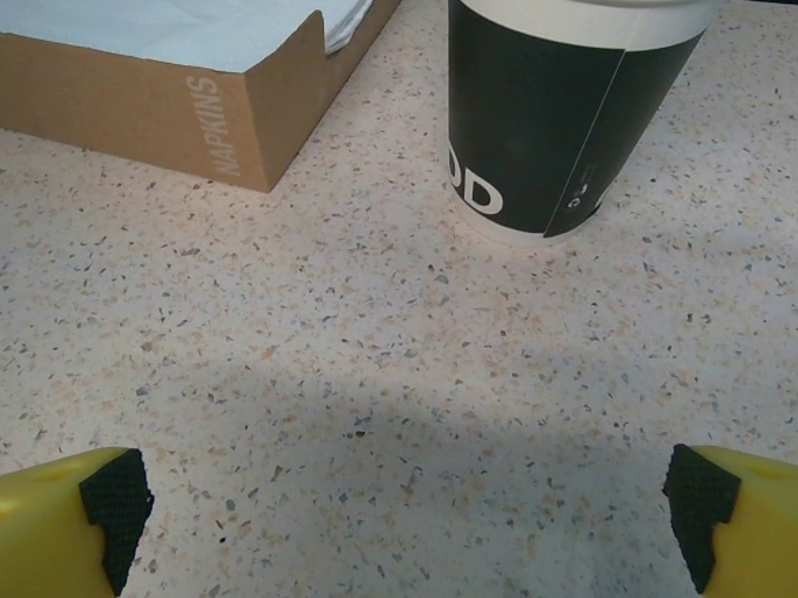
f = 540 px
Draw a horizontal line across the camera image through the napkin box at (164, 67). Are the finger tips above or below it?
Below.
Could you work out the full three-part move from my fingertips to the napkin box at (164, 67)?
Left: 3.5 inches, up: 2.2 inches, forward: 5.6 inches.
